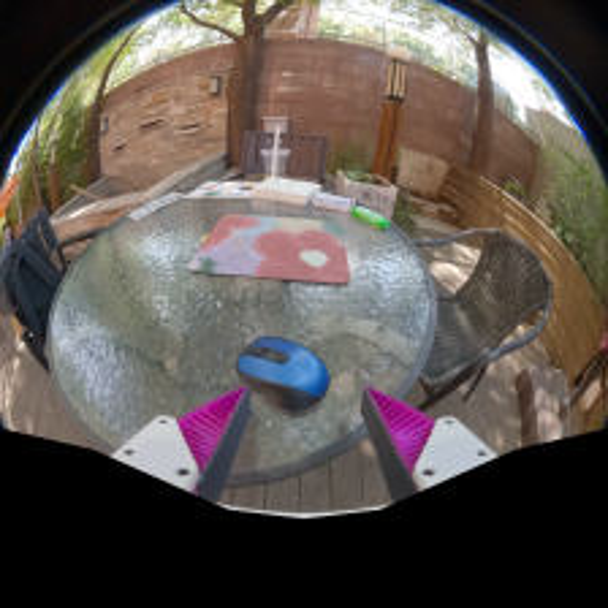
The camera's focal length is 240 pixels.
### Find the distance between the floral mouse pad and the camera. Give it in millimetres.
around 397 millimeters

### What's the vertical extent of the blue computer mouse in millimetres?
around 30 millimeters

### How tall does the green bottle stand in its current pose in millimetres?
around 21 millimeters

